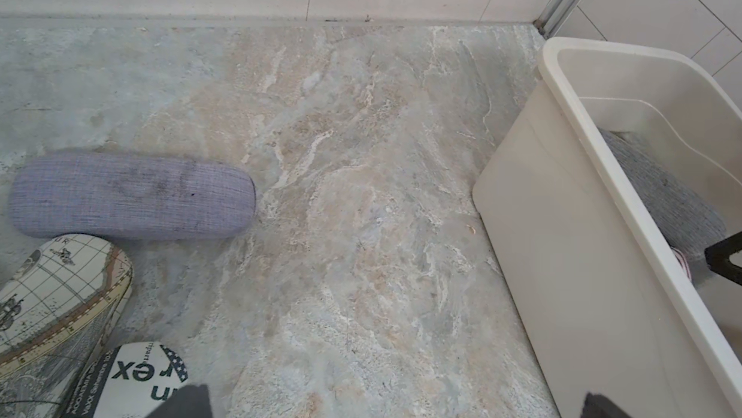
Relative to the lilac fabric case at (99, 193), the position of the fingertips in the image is lower.
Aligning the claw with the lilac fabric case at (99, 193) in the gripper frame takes 21 cm to the left and 5 cm down.
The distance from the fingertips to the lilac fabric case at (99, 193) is 28 cm.
